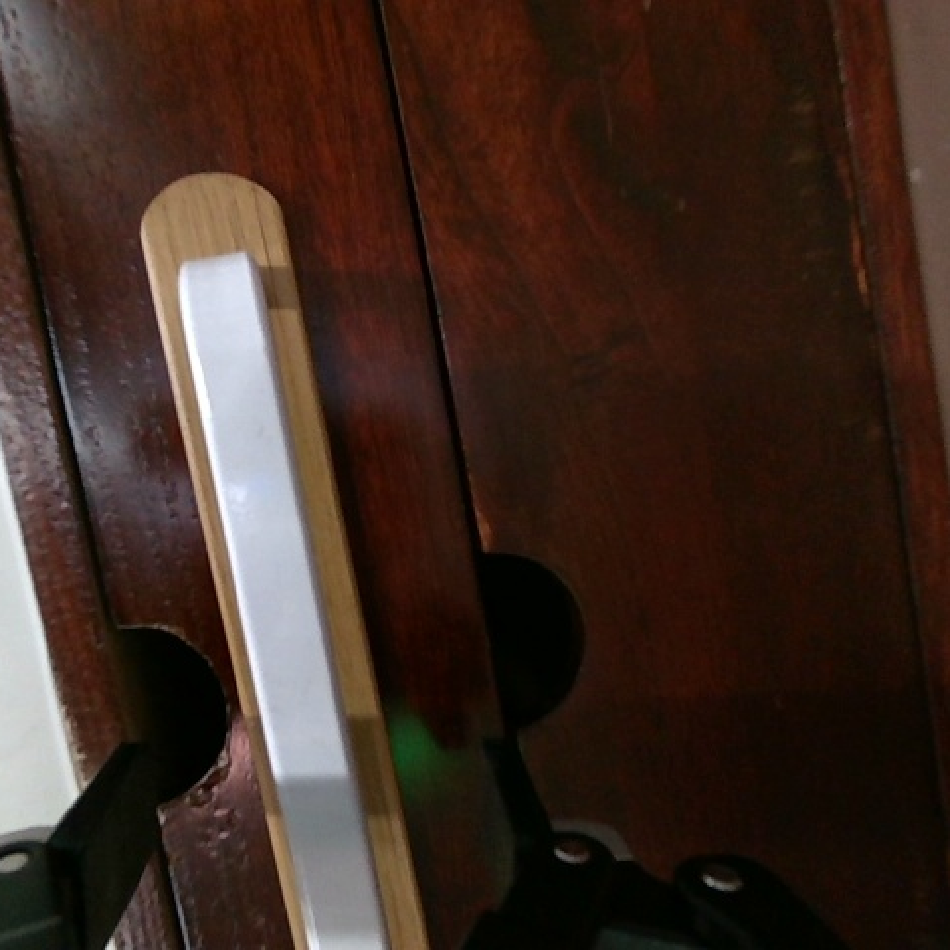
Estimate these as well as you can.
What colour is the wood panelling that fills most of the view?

It is a dark reddish brown.

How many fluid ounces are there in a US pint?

There are 16 US fluid ounces in a US pint.

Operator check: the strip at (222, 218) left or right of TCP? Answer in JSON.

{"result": "left"}

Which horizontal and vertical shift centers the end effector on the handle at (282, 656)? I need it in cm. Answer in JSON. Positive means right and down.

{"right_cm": -0.2, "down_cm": -2.7}

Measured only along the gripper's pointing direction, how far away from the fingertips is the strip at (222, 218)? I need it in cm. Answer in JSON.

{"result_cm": 0.8}

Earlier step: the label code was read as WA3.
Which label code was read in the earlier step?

The label code was WA3.

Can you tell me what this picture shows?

A white bar handle on a light wooden backing is mounted on dark, glossy wood with two rounded cutouts, and black gripper fingers are visible at the bottom.

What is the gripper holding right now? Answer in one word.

Nothing

